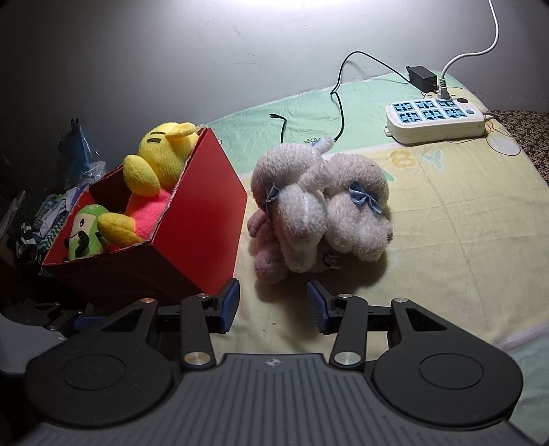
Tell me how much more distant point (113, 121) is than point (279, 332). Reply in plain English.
My estimate is 49.1 cm.
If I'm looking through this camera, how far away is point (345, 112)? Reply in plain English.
Roughly 46.9 cm from the viewpoint.
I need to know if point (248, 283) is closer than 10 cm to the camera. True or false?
False.
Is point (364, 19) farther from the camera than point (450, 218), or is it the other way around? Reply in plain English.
It would be point (364, 19).
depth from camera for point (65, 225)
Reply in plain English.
33.3 cm or so.
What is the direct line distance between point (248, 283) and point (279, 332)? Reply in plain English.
I get 7.3 cm.
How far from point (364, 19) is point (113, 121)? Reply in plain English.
Roughly 84.3 cm in a straight line.
